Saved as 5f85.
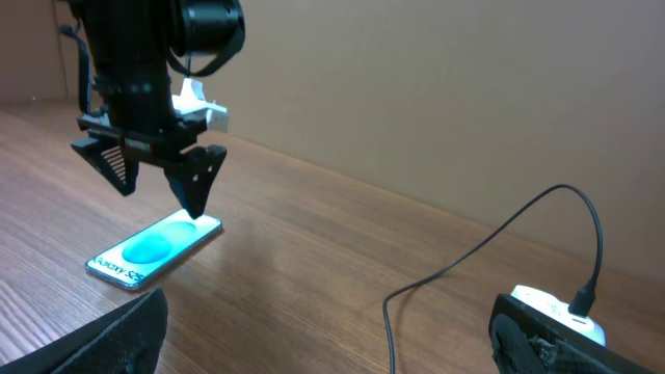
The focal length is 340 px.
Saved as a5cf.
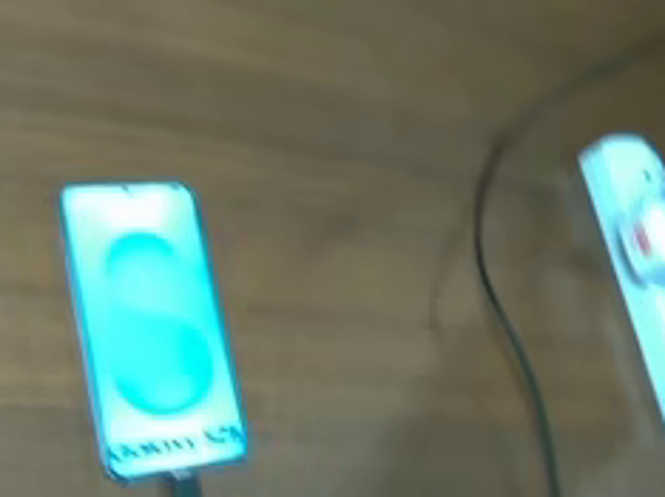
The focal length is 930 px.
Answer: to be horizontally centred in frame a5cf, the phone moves right.
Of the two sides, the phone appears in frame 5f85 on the left.
